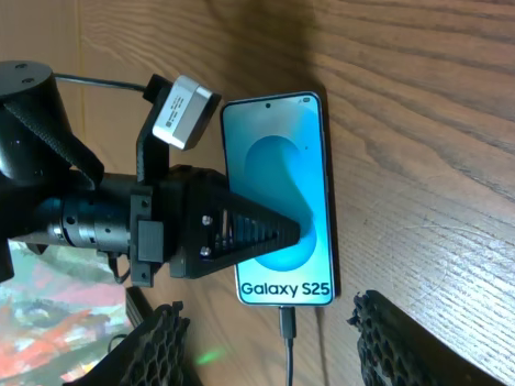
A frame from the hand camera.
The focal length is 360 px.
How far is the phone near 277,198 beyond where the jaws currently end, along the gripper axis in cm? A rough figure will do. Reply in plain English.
Roughly 15 centimeters ahead of the tips.
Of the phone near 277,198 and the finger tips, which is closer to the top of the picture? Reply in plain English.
The phone near 277,198 is closer to the top edge than the finger tips.
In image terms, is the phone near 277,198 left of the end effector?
No
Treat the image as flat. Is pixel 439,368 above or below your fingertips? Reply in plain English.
In the image, pixel 439,368 is below the fingertips.
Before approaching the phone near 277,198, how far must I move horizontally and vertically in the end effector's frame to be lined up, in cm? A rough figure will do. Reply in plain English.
It's 1 centimeter right and 3 centimeters down in the gripper's frame.
